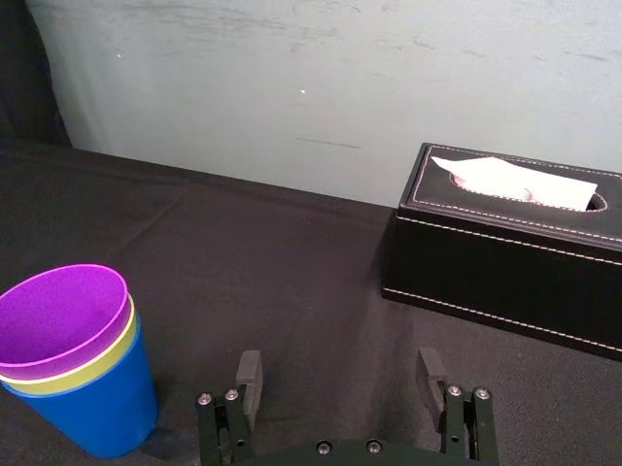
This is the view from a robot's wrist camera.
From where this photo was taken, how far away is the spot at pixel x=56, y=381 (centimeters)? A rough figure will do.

16

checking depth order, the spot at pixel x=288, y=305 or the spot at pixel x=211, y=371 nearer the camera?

spot at pixel x=211, y=371

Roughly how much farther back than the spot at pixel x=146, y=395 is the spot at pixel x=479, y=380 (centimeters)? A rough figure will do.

5

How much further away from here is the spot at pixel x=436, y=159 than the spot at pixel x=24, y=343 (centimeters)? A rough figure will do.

13

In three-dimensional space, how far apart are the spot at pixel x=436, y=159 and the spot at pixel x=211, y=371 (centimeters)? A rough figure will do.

25

